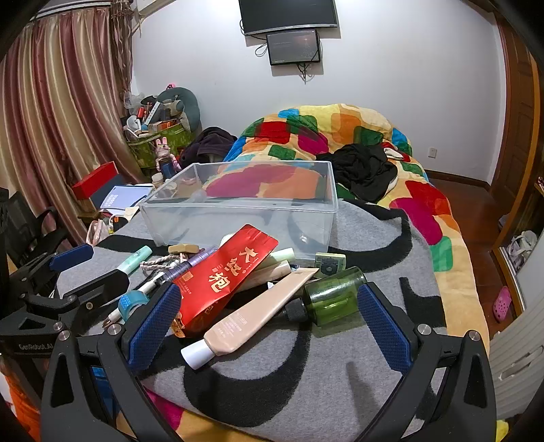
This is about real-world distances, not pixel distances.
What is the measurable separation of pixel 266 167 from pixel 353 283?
0.831 ft

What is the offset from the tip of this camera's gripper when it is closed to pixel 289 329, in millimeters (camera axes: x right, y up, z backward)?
(19, -58, -44)

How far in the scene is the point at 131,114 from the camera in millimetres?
1607

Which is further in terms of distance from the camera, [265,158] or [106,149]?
[106,149]

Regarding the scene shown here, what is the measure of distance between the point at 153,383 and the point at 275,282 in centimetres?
16.0

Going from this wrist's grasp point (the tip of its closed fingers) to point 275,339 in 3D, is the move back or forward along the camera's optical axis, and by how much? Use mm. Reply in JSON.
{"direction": "forward", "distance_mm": 37}

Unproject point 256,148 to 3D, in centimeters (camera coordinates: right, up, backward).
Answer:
(-4.3, 31.0, -80.5)

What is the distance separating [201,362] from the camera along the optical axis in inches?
5.43

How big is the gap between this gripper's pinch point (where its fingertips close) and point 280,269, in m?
0.081

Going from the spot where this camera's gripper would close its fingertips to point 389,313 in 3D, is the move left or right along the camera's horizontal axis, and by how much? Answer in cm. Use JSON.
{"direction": "right", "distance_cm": 5.2}

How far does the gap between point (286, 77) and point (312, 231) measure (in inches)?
66.62

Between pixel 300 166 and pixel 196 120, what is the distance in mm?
1724

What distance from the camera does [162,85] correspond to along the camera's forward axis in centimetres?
159.2

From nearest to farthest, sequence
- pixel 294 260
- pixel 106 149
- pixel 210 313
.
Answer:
pixel 210 313 < pixel 294 260 < pixel 106 149

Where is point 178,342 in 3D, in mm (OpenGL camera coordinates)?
(-84, -110, -164)

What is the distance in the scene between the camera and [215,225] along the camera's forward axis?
0.248 metres

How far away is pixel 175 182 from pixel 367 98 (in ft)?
5.559

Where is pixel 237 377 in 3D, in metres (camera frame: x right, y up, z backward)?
(-0.024, -0.123, -0.136)

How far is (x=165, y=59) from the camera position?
139.9 centimetres

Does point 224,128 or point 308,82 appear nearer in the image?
point 308,82

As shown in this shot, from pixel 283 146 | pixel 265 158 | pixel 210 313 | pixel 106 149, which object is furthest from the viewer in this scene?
pixel 106 149

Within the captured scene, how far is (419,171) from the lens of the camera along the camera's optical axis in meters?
0.635

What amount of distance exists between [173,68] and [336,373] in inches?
91.78

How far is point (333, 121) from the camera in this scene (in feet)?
2.658

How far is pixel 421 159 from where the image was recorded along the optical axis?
149.5 centimetres

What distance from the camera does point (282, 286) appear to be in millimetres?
189

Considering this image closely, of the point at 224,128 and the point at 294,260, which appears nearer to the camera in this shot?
the point at 294,260
